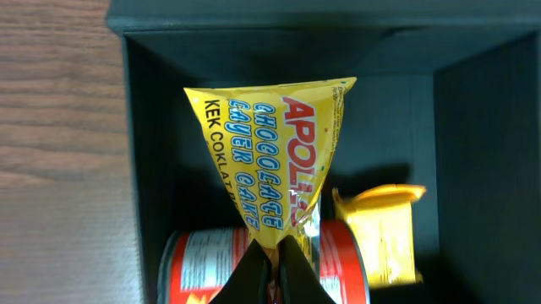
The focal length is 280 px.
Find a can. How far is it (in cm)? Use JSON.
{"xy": [204, 252], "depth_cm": 14.4}
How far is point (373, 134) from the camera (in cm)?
20.3
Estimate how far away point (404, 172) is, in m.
0.21
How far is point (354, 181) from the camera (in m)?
0.20
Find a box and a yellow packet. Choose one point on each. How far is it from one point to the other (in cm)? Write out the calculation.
Box: pixel (440, 126), depth ~ 20.0 cm
Yellow packet: pixel (376, 212), depth ~ 17.7 cm
Offset across the image ~ 8.1 cm
Depth offset = 20.0 - 17.7 = 2.3 cm
Distance = sqrt(offset across the image**2 + depth offset**2) = sqrt(8.1**2 + 2.3**2) = 8.4 cm
